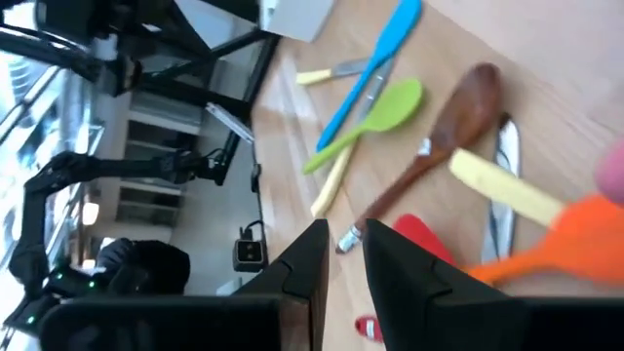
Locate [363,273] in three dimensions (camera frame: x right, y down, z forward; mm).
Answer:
(48, 91, 299)

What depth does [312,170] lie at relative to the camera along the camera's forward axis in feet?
1.32

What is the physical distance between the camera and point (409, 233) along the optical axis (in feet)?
0.75

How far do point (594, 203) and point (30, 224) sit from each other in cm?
87.8

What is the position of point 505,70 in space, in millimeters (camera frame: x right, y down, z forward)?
(128, -71, 207)

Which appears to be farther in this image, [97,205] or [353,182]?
[97,205]

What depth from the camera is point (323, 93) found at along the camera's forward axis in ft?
1.50

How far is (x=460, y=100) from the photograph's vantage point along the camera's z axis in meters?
0.21

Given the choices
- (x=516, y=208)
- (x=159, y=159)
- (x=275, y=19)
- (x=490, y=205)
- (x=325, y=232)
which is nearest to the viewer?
(x=325, y=232)

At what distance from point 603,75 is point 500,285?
0.12 metres

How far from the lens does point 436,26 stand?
27.3cm

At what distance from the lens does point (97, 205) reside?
135.74 inches

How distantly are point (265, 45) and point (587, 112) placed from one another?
0.69 m

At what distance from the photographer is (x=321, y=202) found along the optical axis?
1.227ft

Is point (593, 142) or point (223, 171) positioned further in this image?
point (223, 171)

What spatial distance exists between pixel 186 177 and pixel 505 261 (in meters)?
0.90

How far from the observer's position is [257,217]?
625 mm
